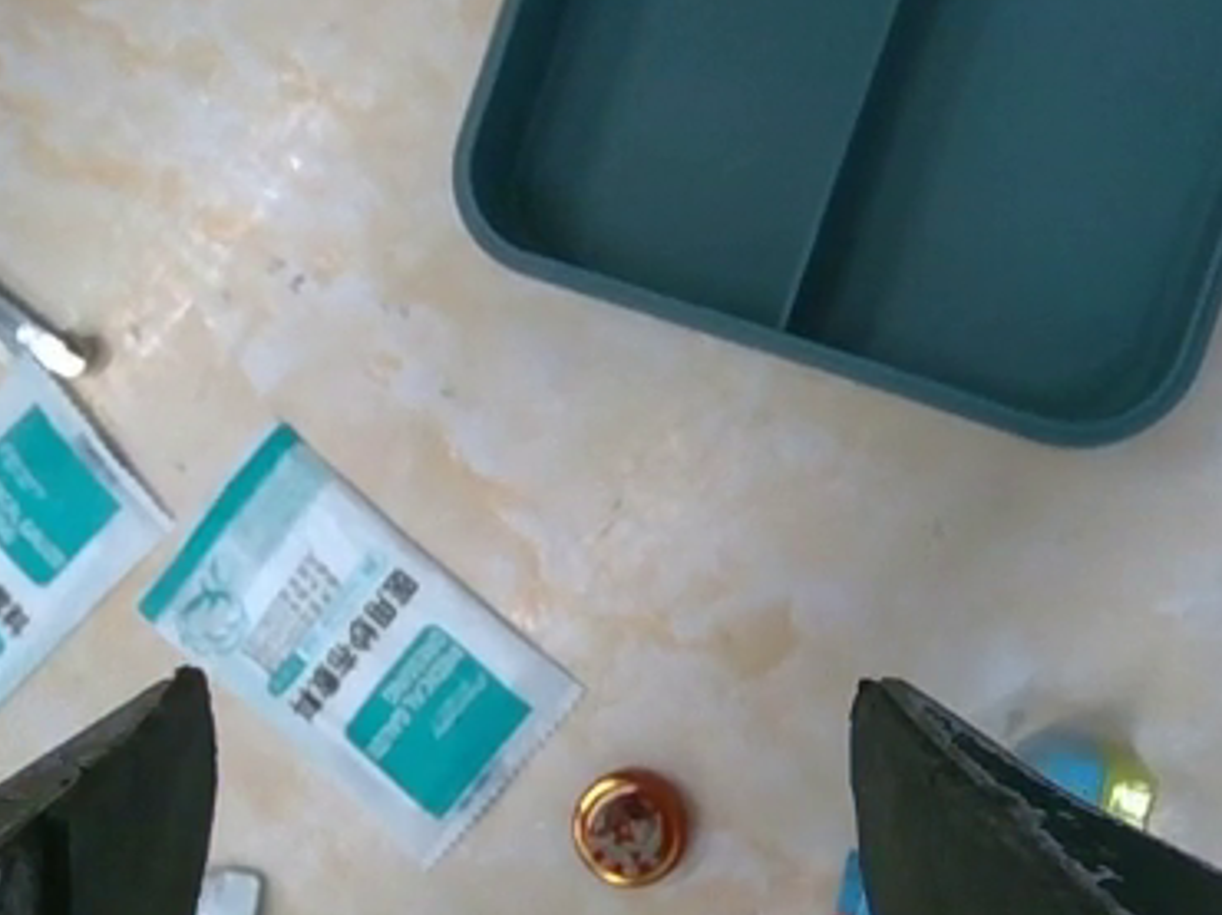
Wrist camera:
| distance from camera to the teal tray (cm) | 31 |
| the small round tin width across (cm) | 3 |
